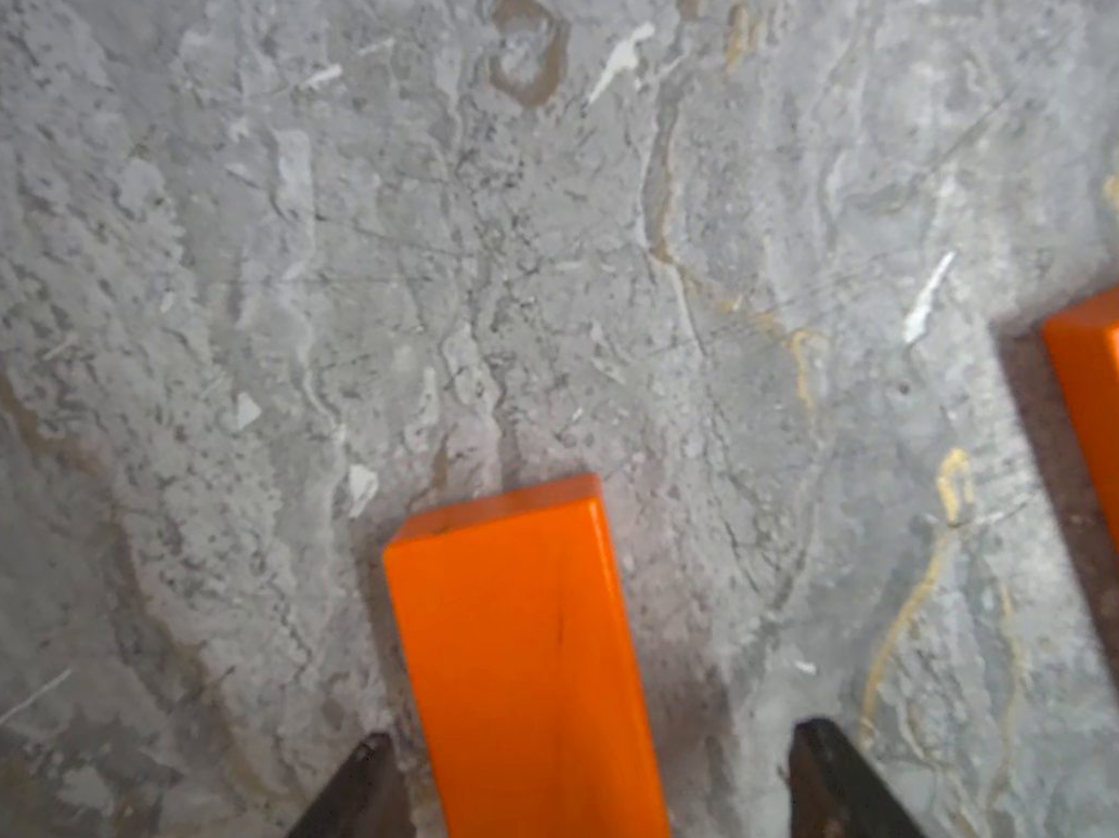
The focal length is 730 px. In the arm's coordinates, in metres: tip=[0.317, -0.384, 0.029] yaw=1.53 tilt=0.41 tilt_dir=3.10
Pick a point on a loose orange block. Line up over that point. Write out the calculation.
Loose orange block: at (533, 724)
Spot straight below the gripper: (600, 751)
Offset right in the picture ≈ -0.008 m
Offset up in the picture ≈ 0.003 m
Picture right, in the arm's axes = (cos(yaw), sin(yaw)) = (cos(1.53), sin(1.53)) = (0.041, 0.999)
Picture up, in the arm's axes = (-sin(yaw), cos(yaw)) = (-0.999, 0.041)
Move = offset right × picture right + offset up × picture up = -0.008 × (0.041, 0.999) + 0.003 × (-0.999, 0.041) = (-0.003, -0.008) m
Goal = tip + move = (0.317, -0.384) + (-0.003, -0.008) = (0.314, -0.392) m
Length of the move = √((-0.003)² + (-0.008)²) = 0.009 m
Lined up before the move (within 0.02 m)? 0.009 < 0.02, so yes
